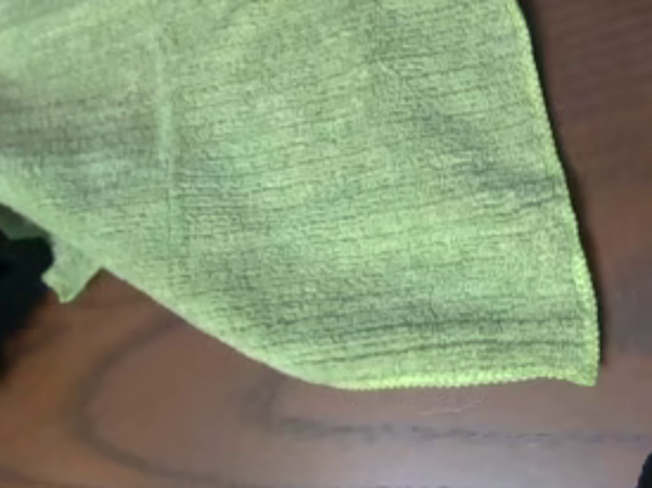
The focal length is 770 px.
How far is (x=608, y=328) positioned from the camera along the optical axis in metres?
0.249

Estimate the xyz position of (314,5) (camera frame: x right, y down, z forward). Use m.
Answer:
(-0.005, -0.090, 0.290)

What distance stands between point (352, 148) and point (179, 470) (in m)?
0.152

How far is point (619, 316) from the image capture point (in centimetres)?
24.8

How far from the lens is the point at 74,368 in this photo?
1.131ft

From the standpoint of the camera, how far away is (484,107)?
0.858 feet

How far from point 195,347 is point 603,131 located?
174 millimetres

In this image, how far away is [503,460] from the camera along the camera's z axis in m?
0.263

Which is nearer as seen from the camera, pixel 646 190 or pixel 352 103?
pixel 646 190

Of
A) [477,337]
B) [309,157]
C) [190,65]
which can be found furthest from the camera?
[190,65]

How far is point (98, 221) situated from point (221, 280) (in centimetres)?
6.6

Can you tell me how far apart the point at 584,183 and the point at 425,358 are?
7.8cm

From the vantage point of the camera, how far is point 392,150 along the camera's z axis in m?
0.277

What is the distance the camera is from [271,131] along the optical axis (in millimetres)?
299

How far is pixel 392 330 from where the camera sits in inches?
10.83

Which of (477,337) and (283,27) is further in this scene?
(283,27)

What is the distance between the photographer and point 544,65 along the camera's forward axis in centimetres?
25.6

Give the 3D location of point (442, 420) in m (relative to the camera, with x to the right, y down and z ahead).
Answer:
(0.039, 0.061, 0.272)

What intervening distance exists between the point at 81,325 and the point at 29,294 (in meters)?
0.027

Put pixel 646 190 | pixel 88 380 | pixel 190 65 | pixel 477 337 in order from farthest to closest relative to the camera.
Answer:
pixel 88 380 → pixel 190 65 → pixel 477 337 → pixel 646 190

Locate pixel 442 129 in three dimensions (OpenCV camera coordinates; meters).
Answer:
(0.039, -0.040, 0.268)

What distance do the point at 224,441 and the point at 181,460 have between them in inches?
0.95

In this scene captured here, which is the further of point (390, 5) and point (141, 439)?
point (141, 439)
